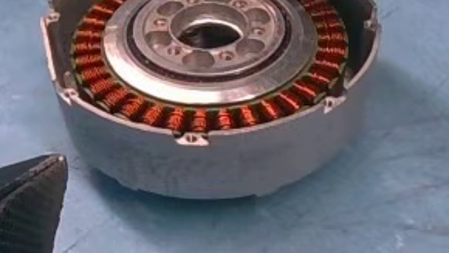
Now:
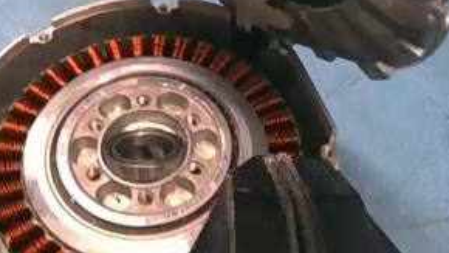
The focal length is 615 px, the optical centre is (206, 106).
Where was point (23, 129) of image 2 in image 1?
[102, 22]
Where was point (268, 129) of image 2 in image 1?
[315, 19]
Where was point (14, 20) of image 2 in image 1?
out of view
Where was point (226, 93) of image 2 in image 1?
out of view
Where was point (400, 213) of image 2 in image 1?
[438, 107]
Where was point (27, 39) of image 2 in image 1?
out of view
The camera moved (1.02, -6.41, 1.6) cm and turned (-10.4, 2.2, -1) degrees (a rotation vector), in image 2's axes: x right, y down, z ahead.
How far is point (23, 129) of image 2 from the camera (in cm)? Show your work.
Match in image 1: (102, 22)
Lens distortion: small
With the camera's turn undone = (102, 22) rotated by (10.4, -2.2, 1) degrees = (75, -99)
Shift in y = -99 - 129 = -228 px
Pixels from centre = -99 - 106 = -205 px
Depth = (focal length · move down - pixels from centre · move ahead) / shift = (615 · (-6.41) - (-205) · 1.6) / (-228) = (-3942.15 - (-328)) / (-228) = -3614.15 / (-228) = 15.9 cm
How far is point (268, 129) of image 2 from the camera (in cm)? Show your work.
Match in image 1: (315, 19)
Lens distortion: small
With the camera's turn undone = (315, 19) rotated by (10.4, -2.2, 1) degrees = (297, -96)
Shift in y = -96 - 129 = -225 px
Pixels from centre = -96 - 106 = -202 px
Depth = (focal length · move down - pixels from centre · move ahead) / shift = (615 · (-6.41) - (-202) · 1.6) / (-225) = (-3942.15 - (-323.2)) / (-225) = -3618.95 / (-225) = 16.1 cm
